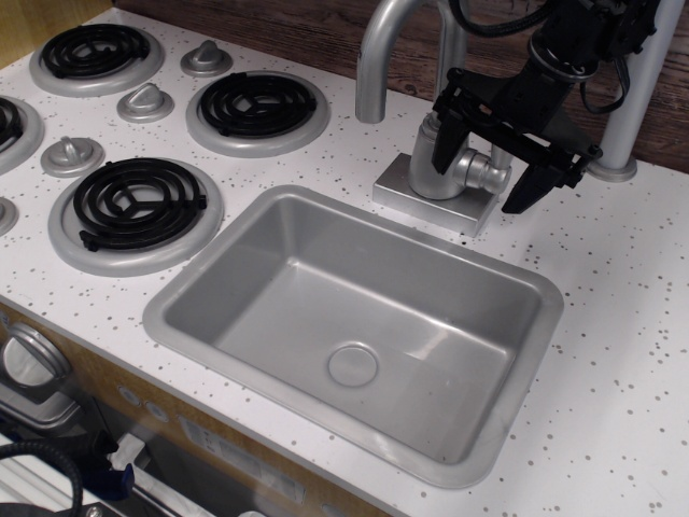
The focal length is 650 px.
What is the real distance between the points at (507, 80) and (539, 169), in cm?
5.9
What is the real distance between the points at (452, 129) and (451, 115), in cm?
1.0
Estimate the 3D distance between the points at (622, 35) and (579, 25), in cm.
2.1
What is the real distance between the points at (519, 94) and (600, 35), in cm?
5.5
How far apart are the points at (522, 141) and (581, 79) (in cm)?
6.2
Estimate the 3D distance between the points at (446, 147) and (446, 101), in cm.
2.8
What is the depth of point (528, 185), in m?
0.41
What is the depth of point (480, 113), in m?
0.41
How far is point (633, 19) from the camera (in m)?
0.32
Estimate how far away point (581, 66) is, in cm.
34.8
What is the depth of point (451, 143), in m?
0.41
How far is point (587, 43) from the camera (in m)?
0.33
